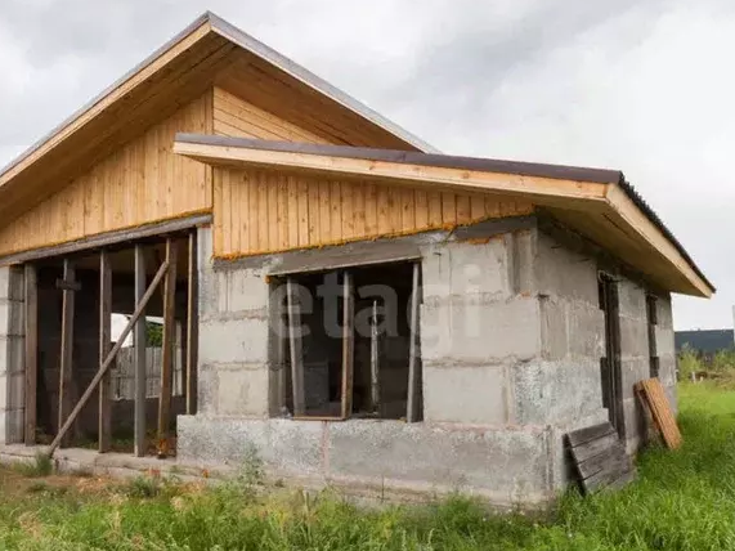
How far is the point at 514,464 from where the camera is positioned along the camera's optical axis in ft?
17.7

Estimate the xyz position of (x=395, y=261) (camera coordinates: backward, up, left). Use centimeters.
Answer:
(-630, 12, -27)

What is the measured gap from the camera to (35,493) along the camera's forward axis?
7.61 m

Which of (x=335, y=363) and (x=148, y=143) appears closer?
(x=148, y=143)

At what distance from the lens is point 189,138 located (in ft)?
23.1

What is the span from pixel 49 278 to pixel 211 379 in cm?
496

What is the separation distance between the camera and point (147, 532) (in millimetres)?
5114

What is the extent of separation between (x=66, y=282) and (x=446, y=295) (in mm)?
6008

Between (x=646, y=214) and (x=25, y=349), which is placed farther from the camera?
(x=25, y=349)

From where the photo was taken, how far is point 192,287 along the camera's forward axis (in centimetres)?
801

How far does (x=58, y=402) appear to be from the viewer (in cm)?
1027

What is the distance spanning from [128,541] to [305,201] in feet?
12.1

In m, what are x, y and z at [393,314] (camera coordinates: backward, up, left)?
(-7.77, -0.47, -0.31)

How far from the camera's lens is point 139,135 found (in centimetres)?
873

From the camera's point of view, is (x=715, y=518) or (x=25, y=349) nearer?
(x=715, y=518)

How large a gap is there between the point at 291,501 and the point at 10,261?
6.43 meters

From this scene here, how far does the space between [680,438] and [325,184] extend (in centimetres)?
633

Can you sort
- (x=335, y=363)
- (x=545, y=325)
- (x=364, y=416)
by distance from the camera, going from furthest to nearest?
(x=335, y=363) → (x=364, y=416) → (x=545, y=325)

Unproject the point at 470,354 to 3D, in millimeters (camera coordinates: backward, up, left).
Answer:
(-5783, -708, -917)

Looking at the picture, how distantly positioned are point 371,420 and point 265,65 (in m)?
4.19

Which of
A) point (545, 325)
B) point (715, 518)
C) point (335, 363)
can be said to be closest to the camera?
point (715, 518)

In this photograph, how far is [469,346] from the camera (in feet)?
19.0

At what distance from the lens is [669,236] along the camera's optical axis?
23.1 feet
